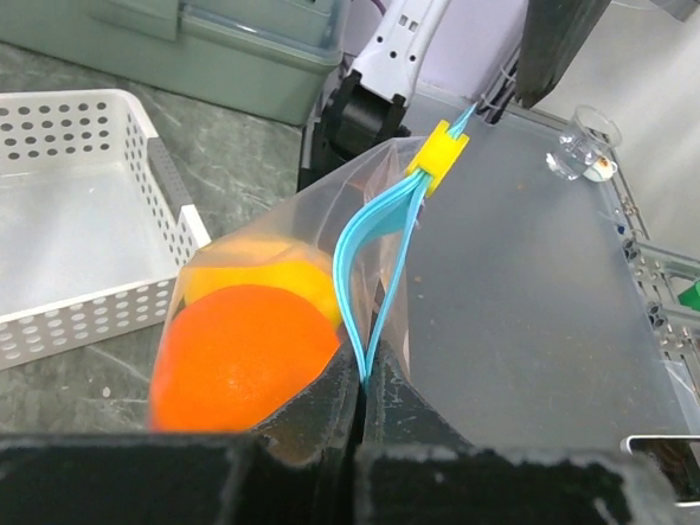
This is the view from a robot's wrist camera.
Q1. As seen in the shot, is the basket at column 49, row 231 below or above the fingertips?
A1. above

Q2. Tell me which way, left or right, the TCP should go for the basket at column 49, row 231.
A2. left

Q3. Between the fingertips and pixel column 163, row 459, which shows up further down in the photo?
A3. pixel column 163, row 459

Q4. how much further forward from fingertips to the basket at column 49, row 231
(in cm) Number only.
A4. 23.6

